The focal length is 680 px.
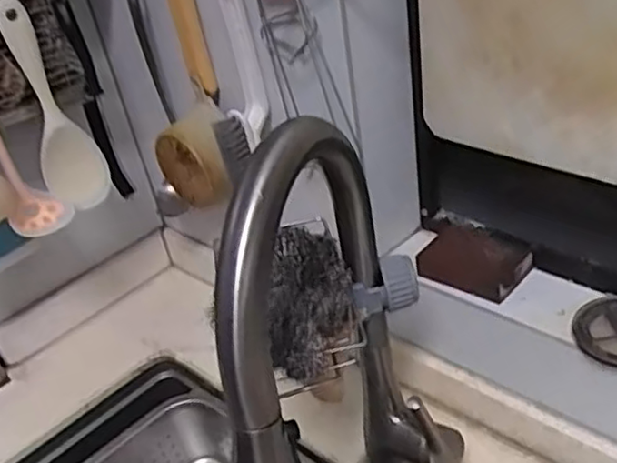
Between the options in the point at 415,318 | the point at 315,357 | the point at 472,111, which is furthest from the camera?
the point at 415,318

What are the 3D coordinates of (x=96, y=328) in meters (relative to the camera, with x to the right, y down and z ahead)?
(-0.280, 0.132, 0.926)

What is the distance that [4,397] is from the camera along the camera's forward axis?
0.840m

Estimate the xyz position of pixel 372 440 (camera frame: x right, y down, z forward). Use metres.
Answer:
(0.061, 0.199, 0.627)

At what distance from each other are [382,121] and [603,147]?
0.757 feet

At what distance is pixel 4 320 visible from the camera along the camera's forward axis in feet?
2.895

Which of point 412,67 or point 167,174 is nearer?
point 412,67

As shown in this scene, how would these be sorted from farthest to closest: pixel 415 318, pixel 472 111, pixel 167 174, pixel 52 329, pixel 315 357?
pixel 52 329 → pixel 167 174 → pixel 415 318 → pixel 472 111 → pixel 315 357

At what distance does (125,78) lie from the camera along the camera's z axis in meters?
0.865

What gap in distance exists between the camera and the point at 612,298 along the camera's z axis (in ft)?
1.875

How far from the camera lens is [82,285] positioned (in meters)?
0.942

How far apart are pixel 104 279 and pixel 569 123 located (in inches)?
26.59

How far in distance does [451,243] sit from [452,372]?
0.132 metres

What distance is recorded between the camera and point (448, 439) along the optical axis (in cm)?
56.5

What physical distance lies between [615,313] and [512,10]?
264mm

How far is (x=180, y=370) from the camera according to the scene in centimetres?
83.7

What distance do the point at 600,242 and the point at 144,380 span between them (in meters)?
0.555

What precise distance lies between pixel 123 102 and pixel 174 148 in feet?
0.703

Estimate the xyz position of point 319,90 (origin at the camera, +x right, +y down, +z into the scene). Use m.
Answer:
(0.011, -0.123, 0.616)

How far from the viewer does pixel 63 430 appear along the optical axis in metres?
0.788

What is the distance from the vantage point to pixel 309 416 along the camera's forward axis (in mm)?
701

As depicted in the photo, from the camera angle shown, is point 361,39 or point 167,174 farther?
point 167,174
